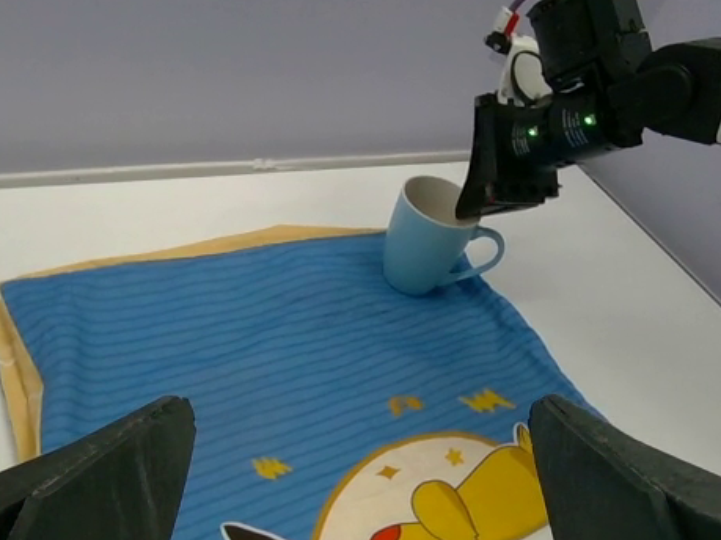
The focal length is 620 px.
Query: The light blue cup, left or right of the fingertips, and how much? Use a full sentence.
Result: In the left-right direction, the light blue cup is displaced from the claw by 43 millimetres right.
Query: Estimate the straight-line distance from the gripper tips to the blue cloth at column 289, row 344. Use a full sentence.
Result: Right now, the blue cloth is 409 millimetres from the gripper tips.
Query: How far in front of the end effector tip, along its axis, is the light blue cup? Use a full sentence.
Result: Moving straight along its axis, the tool tip reaches the level of the light blue cup after 354 millimetres.
